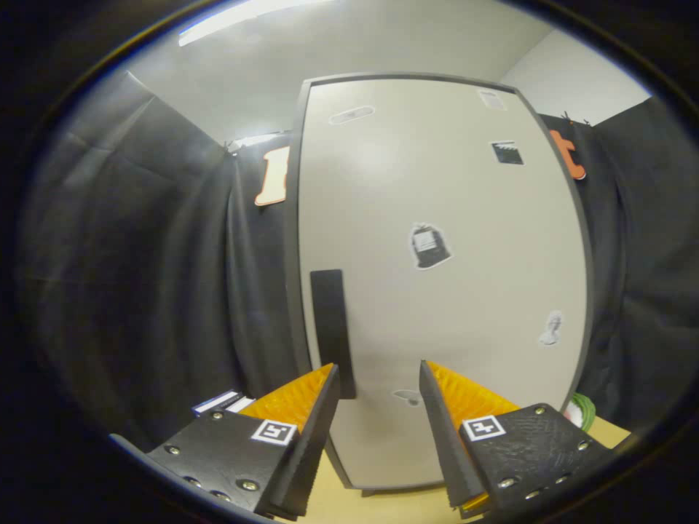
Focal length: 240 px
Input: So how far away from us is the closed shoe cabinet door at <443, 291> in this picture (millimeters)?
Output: ~202 mm
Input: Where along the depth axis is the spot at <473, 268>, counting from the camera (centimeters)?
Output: ~20.2 cm
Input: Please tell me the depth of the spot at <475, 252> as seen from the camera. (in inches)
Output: ~8.0 in
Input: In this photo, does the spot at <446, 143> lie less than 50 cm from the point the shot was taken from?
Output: yes
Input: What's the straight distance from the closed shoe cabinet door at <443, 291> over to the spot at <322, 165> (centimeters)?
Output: ~18.6 cm
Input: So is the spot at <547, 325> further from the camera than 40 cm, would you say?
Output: no
